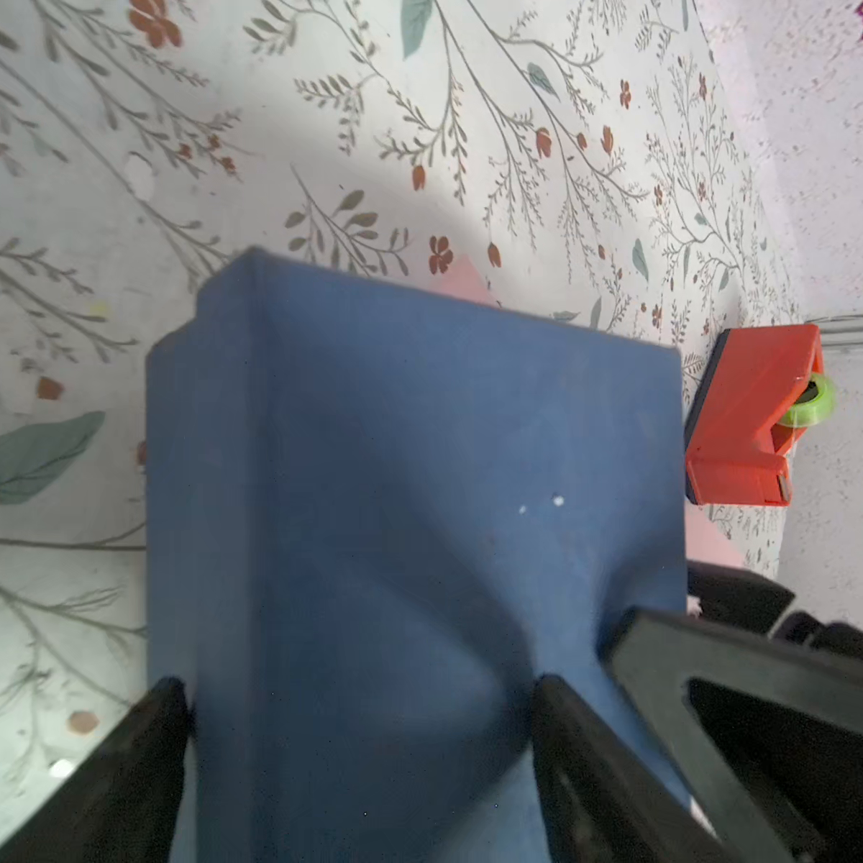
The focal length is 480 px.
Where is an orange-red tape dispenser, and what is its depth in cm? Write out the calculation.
Position in the image: (754, 419)
Endpoints: (759, 327), (759, 506)
Size in the image = 506 - 327 = 179 px
Physical size: about 15.7 cm
Distance from the camera = focal length * physical size / size in the image = 480 * 15.7 / 179 = 42.1 cm
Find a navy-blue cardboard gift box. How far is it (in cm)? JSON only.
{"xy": [409, 479], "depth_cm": 8.1}
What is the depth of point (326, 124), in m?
0.170
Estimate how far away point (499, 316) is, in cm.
9.5
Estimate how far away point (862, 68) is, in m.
0.421
